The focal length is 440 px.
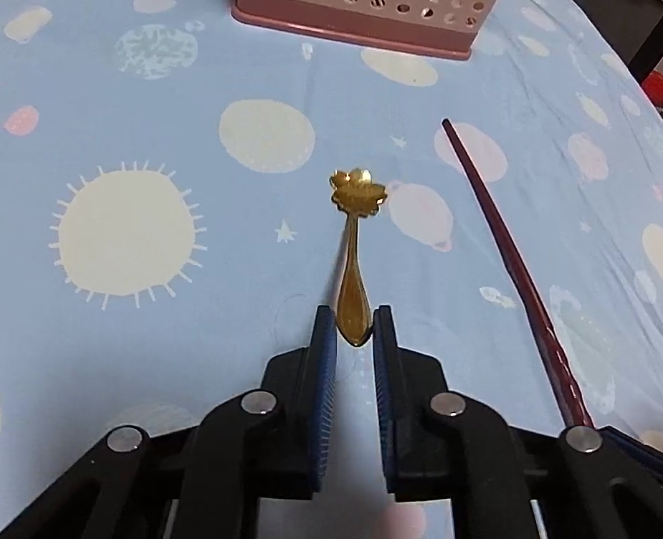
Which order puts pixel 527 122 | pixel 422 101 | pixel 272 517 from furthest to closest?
pixel 527 122 > pixel 422 101 > pixel 272 517

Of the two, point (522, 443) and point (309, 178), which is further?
point (309, 178)

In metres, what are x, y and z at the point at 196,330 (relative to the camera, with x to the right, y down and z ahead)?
(-0.052, 0.024, 0.163)

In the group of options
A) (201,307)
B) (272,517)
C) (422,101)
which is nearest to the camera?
(272,517)

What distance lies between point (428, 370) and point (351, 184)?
12.8cm

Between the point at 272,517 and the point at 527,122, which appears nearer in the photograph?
the point at 272,517

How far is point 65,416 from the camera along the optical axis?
0.436ft

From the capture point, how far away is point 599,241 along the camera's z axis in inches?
9.56

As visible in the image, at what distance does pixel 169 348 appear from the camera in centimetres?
15.6

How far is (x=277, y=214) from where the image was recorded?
0.195m

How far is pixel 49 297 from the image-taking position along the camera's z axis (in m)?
0.150

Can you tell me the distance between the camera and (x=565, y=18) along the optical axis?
16.93 inches

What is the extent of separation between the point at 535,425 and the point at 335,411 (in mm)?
92

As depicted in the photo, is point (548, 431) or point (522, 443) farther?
point (548, 431)

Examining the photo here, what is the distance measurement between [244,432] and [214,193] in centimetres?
13.7

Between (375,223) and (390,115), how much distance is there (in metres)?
0.080

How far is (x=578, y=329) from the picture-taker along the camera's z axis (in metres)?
0.207

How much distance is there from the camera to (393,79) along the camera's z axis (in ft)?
0.863

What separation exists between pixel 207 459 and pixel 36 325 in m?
0.119

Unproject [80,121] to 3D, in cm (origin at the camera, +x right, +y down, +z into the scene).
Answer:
(-12.8, -6.9, 18.7)

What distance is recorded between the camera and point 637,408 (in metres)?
0.190

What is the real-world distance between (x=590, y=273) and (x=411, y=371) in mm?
185

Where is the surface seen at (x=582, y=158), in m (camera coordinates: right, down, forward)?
(0.185, -0.077, 0.280)
